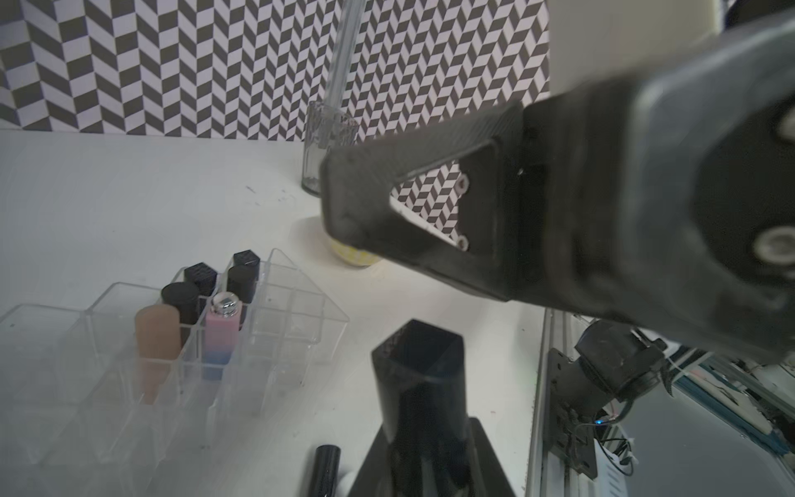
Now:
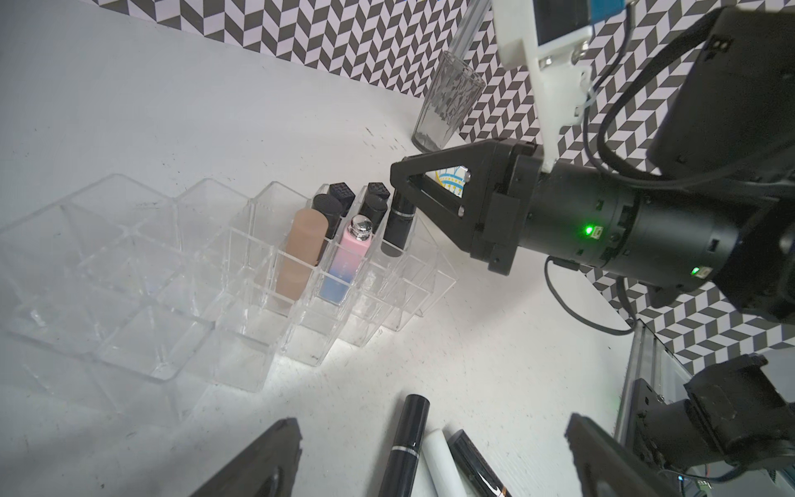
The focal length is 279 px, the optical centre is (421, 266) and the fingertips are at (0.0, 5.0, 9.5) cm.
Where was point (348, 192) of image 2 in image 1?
[208, 272]
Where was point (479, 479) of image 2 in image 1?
out of view
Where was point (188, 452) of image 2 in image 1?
out of view
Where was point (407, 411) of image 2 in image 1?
[316, 466]
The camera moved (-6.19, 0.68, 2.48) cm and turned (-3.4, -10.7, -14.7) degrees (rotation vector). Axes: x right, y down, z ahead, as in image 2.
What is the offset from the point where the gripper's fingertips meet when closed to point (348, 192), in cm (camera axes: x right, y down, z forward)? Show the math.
Match in image 1: (208, 272)
Lens distortion: small
Corrected for the turn = (208, 272) rotated by (3.4, 10.7, 14.7) degrees = (286, 213)
Shift in x = 286 - 348 = -62 px
Pixels from centre = 286 - 421 = -135 px
Depth = (focal length * move right - pixels from centre * move ahead) / shift = (279 * (-6.19) - (-135) * 2.48) / (-62) = (-1727.01 - (-334.8)) / (-62) = -1392.21 / (-62) = 22.5 cm
Right of the camera ≈ -5.9 cm
Down from the camera ≈ -5.6 cm
From the fingertips = (right, down, depth) - fingertips = (-5.9, -5.6, 22.5) - (0.0, 5.0, 9.5) = (-5.9, -10.6, 13.0) cm
Between the fingers? no
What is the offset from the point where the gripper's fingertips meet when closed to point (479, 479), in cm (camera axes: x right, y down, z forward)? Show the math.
Match in image 1: out of view, so can't triangulate
Estimated depth ≈ 20.9 cm
Right of the camera ≈ 4.2 cm
Down from the camera ≈ 14.9 cm
From the fingertips = (right, down, depth) - fingertips = (4.2, 14.9, 20.9) - (0.0, 5.0, 9.5) = (4.2, 9.9, 11.4) cm
Between the fingers? no
